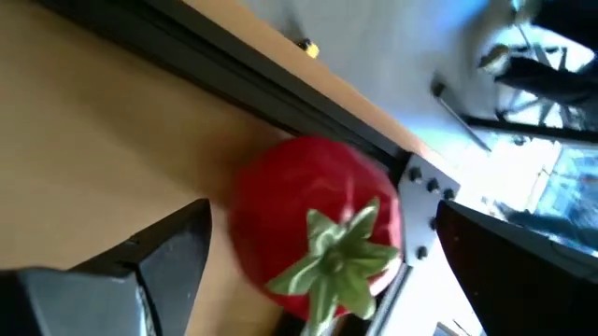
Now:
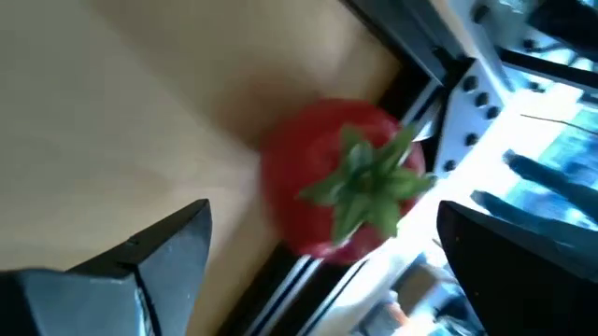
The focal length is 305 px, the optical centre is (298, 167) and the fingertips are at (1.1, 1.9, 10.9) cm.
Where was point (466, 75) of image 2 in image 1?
[408, 167]
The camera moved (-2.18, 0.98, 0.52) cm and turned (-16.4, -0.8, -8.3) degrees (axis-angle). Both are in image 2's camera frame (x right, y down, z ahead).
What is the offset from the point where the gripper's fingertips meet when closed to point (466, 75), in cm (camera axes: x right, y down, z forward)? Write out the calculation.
Same point in image 1: (408, 167)
Lens distortion: small
Without the rotation = (408, 167) rotated by (16.4, 0.8, 8.3) degrees = (422, 95)
Shift in x = 422 − 466 = -44 px
Pixels from centre = 422 − 298 = 124 px
Depth = (focal length × move right − pixels from centre × move ahead) ÷ shift = (305 × (-2.18) − 124 × 0.52) ÷ (-44) = (-664.9 − 64.48) ÷ (-44) = -729.38 ÷ (-44) = 16.6 cm
Right of the camera ≈ 9.3 cm
Down from the camera ≈ -5.1 cm
Offset = (right, down, depth) − fingertips = (9.3, -5.1, 16.6) − (1.1, 1.9, 10.9) = (8.2, -7.0, 5.7) cm
Between the fingers? no
